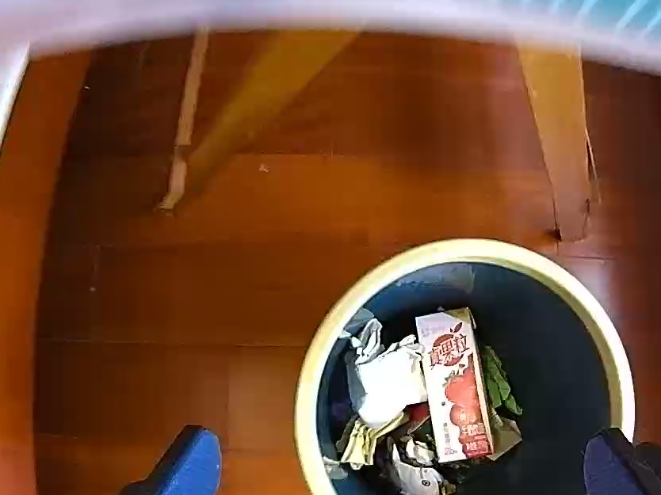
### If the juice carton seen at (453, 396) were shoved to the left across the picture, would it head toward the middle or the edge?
the middle

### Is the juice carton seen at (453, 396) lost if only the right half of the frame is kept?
no

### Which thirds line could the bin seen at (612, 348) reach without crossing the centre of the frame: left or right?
right

